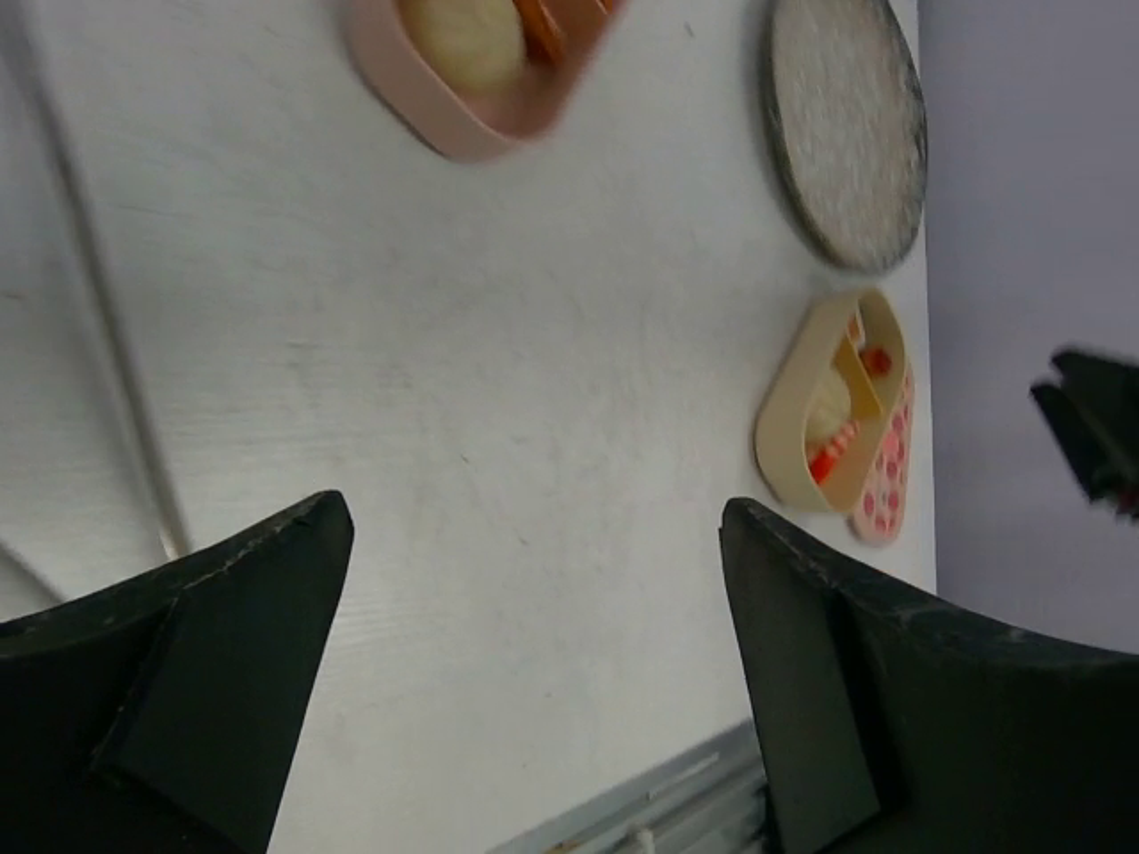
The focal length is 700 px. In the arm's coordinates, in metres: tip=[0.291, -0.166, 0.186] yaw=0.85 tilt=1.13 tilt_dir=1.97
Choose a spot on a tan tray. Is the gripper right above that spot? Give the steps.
Tan tray: at (821, 346)
Spot straight below the gripper: (249, 497)
Gap right in the picture ≈ 0.388 m
Gap up in the picture ≈ 0.105 m
Picture right, in the arm's axes = (cos(yaw), sin(yaw)) = (cos(0.85), sin(0.85)) = (0.660, 0.751)
Picture up, in the arm's axes = (-sin(yaw), cos(yaw)) = (-0.751, 0.660)
Move = gap right × picture right + gap up × picture up = 0.388 × (0.660, 0.751) + 0.105 × (-0.751, 0.660) = (0.177, 0.361) m
Target = tip + move = (0.291, -0.166) + (0.177, 0.361) = (0.468, 0.195) m
Distance to move = √(0.177² + 0.361²) = 0.402 m
Lined up (within 0.02 m)? 0.402 ≥ 0.02, so no
